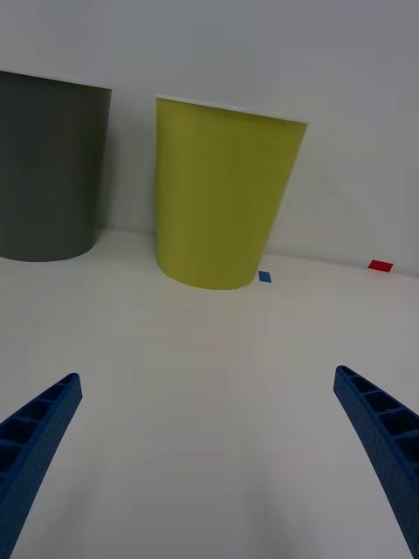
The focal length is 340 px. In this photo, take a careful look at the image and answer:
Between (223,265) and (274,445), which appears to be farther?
(223,265)

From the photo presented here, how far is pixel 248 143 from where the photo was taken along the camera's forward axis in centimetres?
37.3

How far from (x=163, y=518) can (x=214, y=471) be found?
47 mm

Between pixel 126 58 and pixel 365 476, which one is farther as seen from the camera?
pixel 126 58

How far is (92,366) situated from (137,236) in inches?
13.33

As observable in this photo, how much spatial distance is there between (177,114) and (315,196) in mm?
314

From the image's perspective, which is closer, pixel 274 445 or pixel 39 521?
pixel 39 521

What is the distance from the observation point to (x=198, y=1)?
1.523 ft

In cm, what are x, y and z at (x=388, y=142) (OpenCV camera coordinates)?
(29.2, -22.3, 55.1)

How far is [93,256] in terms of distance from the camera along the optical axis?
1.691 ft

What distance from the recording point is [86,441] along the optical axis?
0.813 feet

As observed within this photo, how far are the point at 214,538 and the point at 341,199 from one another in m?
0.544

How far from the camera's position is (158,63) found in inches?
19.69

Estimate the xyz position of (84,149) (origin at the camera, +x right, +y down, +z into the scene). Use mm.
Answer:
(-158, -167, 434)

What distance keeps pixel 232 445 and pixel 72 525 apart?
0.393 feet

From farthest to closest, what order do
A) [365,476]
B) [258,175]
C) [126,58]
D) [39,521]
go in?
[126,58] → [258,175] → [365,476] → [39,521]

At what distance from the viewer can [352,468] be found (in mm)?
262

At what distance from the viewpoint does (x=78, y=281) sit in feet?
1.455

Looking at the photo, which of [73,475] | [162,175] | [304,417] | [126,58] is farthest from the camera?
[126,58]

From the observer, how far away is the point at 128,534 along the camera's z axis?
0.653 ft

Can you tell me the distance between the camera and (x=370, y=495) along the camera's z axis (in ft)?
0.804

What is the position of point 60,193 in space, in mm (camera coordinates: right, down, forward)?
(-191, -112, 441)

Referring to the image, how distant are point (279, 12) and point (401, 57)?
18.9cm
